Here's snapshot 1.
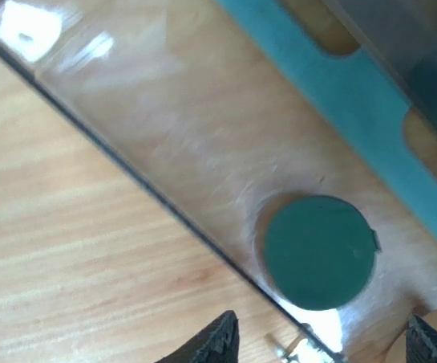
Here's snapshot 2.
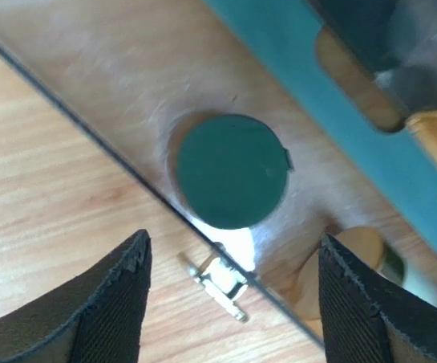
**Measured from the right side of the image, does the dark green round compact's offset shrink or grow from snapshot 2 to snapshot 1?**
Shrink

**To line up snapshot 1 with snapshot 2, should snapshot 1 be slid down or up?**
Up

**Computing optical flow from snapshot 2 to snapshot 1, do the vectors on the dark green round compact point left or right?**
Right

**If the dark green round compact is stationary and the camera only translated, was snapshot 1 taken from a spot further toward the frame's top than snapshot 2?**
Yes

